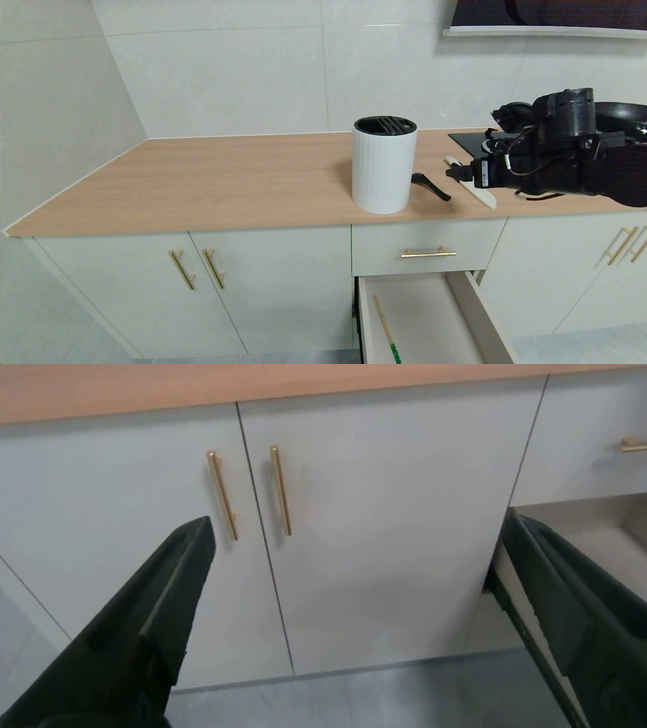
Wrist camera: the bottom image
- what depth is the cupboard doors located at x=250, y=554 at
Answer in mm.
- 644 millimetres
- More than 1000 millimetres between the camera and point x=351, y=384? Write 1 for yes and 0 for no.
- 0
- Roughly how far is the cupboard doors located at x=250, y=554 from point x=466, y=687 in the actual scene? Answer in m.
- 0.710 metres
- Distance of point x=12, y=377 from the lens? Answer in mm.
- 525 millimetres
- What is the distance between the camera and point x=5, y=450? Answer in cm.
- 47.3 centimetres
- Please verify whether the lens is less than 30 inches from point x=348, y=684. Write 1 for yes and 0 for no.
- 0
